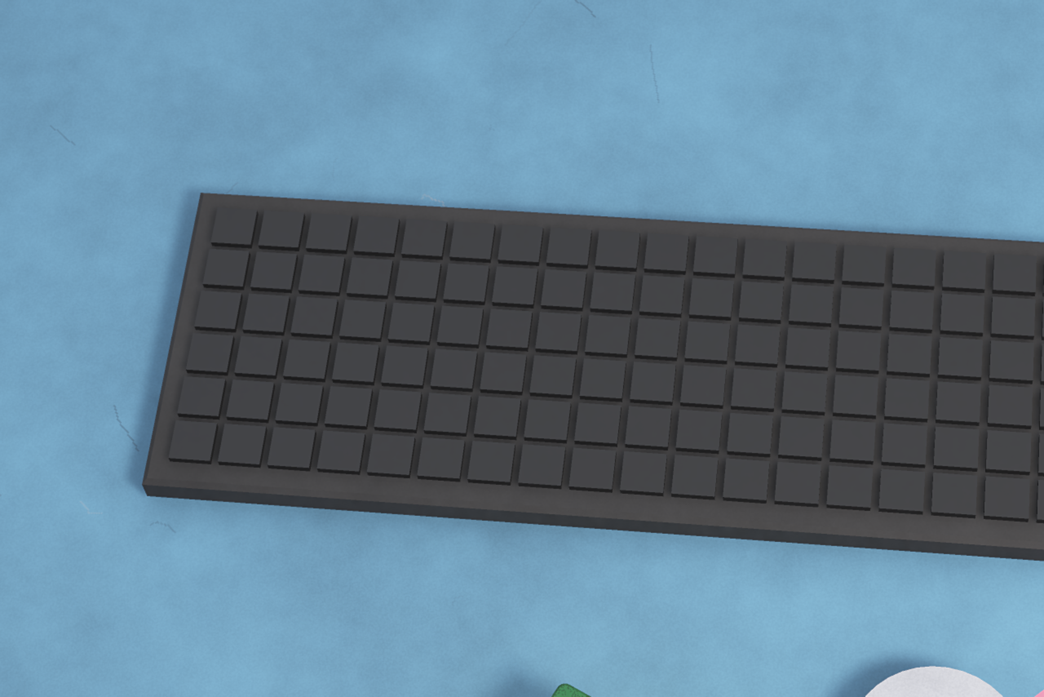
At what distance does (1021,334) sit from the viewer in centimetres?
103.3

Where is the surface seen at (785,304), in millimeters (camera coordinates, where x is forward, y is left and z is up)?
(1050, -101, 17)

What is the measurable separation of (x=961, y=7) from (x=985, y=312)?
0.501 ft

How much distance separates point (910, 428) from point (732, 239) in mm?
105

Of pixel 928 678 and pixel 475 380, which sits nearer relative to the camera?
pixel 928 678

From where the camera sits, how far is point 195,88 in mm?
1137

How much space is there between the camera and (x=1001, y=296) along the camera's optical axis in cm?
104.5

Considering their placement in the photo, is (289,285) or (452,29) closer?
(289,285)

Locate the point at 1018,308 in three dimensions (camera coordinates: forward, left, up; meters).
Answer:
(1.038, -0.188, 0.015)

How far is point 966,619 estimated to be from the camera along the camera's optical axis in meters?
0.998

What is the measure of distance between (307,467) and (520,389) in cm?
8.5

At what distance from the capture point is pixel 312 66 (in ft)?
3.734

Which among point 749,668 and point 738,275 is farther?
point 738,275

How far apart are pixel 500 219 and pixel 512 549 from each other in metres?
0.137

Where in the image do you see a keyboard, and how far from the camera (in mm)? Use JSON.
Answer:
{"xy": [609, 375], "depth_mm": 1038}

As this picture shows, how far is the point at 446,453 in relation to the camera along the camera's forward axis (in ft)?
3.370

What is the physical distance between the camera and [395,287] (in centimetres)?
106.4

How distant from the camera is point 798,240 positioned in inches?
41.88
